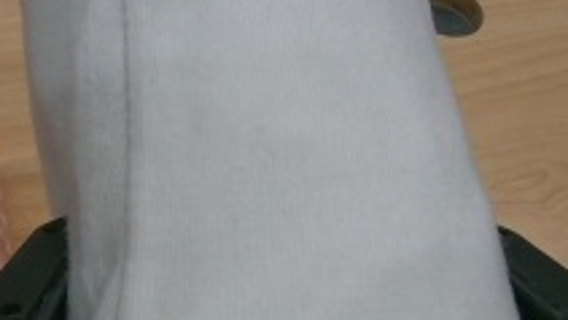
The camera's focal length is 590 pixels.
Q1. am i right that point <510, 22> is further from camera than point <125, 17>
True or false?
A1. true

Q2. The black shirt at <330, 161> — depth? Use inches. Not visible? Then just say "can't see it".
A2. can't see it

Q3. What's the depth to the cloth at <270, 229>? Use inches. Not visible? Then just say "can't see it".
A3. The camera is 2.3 inches from the cloth at <270, 229>.

